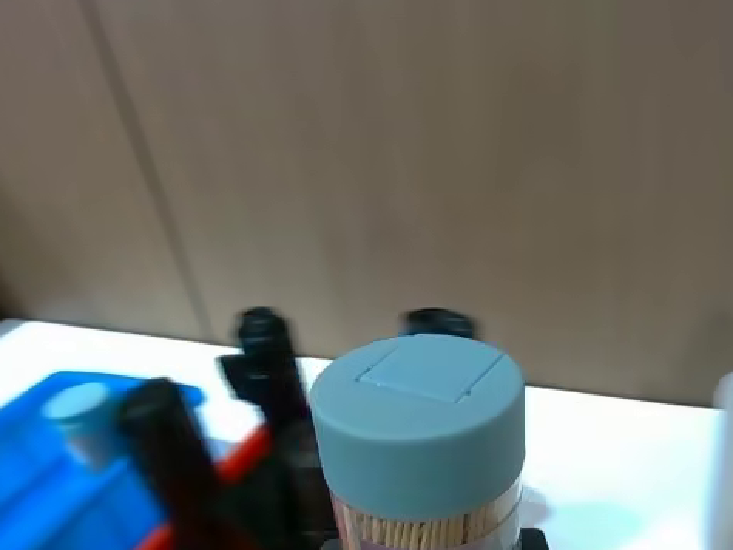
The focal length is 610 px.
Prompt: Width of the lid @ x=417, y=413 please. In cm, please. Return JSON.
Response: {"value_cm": 4.1}

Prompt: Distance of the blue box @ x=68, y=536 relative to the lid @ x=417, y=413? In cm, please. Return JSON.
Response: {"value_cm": 37.4}

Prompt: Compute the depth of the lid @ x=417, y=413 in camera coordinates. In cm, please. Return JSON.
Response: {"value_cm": 11.4}

